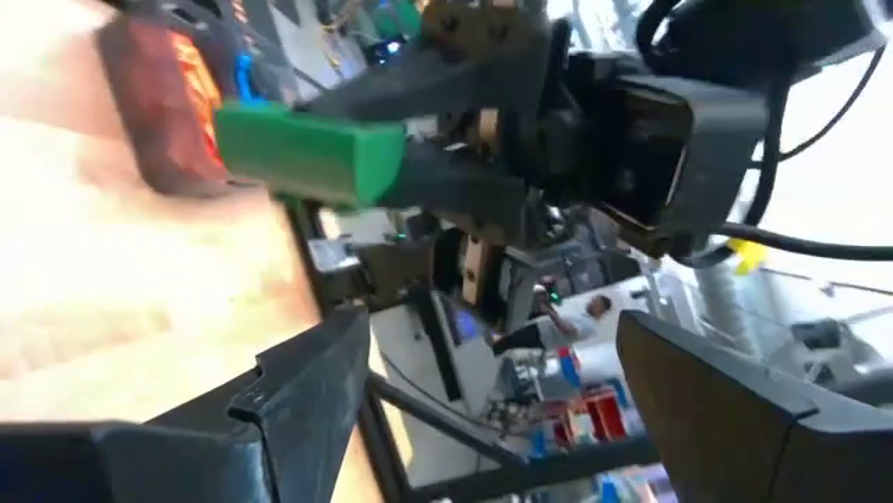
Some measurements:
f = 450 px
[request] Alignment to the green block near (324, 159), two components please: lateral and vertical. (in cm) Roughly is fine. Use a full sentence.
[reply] Lining up the fingers on the green block near (324, 159) means moving them 4cm to the left and 4cm up.
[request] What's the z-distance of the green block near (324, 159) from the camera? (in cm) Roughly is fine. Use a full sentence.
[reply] The distance between the lens and the green block near (324, 159) is 10cm.
